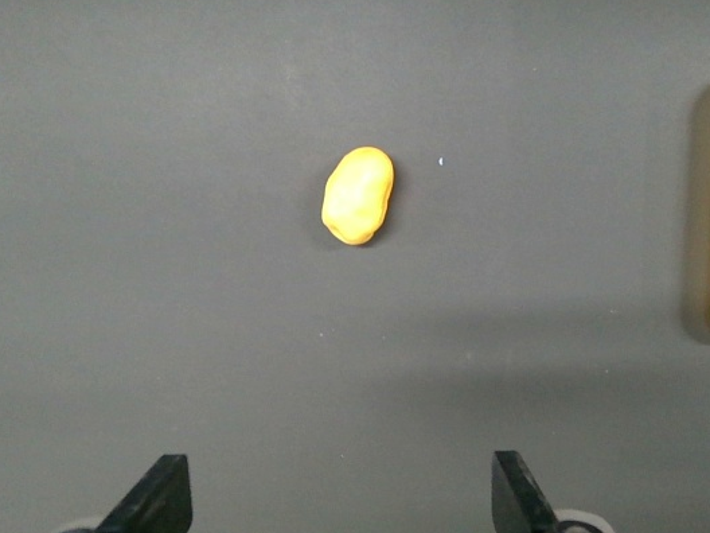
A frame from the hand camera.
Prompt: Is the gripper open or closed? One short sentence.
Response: The gripper is open.

Prompt: At what distance from the camera does pixel (x=365, y=53) appear? (Unit: millimeters) Digits only.
Response: 514

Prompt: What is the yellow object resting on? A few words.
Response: a plain grey surface

Prompt: Depth to the potato at (x=355, y=197), please. (Unit: millimeters) Digits only.
Response: 493

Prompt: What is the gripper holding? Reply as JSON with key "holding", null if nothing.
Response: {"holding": null}

